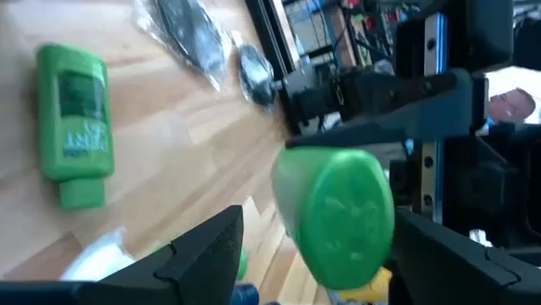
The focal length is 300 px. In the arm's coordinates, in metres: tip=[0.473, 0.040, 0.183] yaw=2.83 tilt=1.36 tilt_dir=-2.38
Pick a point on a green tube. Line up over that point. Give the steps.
Green tube: pixel (74, 100)
Where the gripper would land: (62, 275)
Gap right in the picture ≈ -0.043 m (measured in the arm's xy plane; from this camera angle, the point appears right of the landing spot)
Gap up in the picture ≈ 0.090 m
Picture right, in the arm's axes = (cos(yaw), sin(yaw)) = (cos(2.83), sin(2.83)) = (-0.952, 0.307)
Picture up, in the arm's axes = (-sin(yaw), cos(yaw)) = (-0.307, -0.952)
Move = gap right × picture right + gap up × picture up = -0.043 × (-0.952, 0.307) + 0.090 × (-0.307, -0.952) = (0.013, -0.099) m
Target = tip + move = (0.473, 0.040) + (0.013, -0.099) = (0.486, -0.059) m
Length of the move = √(0.013² + (-0.099)²) = 0.100 m
Lined up to begin with (within 0.02 m)? 0.100 ≥ 0.02, so no
